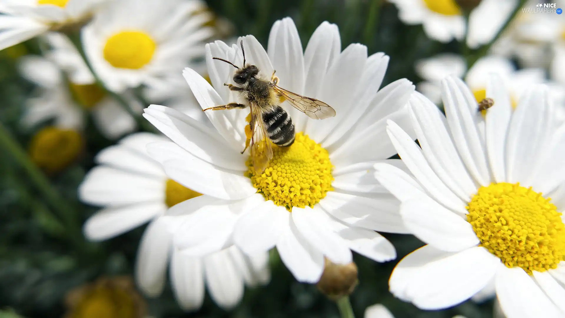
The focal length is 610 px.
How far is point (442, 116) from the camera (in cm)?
8.3
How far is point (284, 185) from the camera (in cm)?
8.4
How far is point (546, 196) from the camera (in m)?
0.09
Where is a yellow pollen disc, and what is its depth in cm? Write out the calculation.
Location: (295, 174)
Edges: (254, 187), (330, 163)
Size in pixels = sqrt((330 - 254)^2 + (187 - 163)^2) = 80 px
Physical size: about 1.1 cm
Distance from the camera = focal length * physical size / size in pixels = 610 * 1.1 / 80 = 8.4 cm
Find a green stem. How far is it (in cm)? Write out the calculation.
Location: (111, 92)
Edges: (69, 36), (151, 132)
Size in pixels = sqrt((151 - 69)^2 + (132 - 36)^2) = 126 px
Physical size: about 2.2 cm
Distance from the camera = focal length * physical size / size in pixels = 610 * 2.2 / 126 = 10.7 cm
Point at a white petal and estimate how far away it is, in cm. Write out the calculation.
Location: (288, 63)
Edges: (280, 20), (299, 130)
Size in pixels = sqrt((299 - 280)^2 + (130 - 20)^2) = 112 px
Physical size: about 1.6 cm
Distance from the camera = focal length * physical size / size in pixels = 610 * 1.6 / 112 = 8.7 cm
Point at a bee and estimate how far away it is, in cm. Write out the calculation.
Location: (269, 111)
Edges: (217, 57), (290, 144)
Size in pixels = sqrt((290 - 217)^2 + (144 - 57)^2) = 114 px
Physical size: about 1.6 cm
Distance from the camera = focal length * physical size / size in pixels = 610 * 1.6 / 114 = 8.6 cm
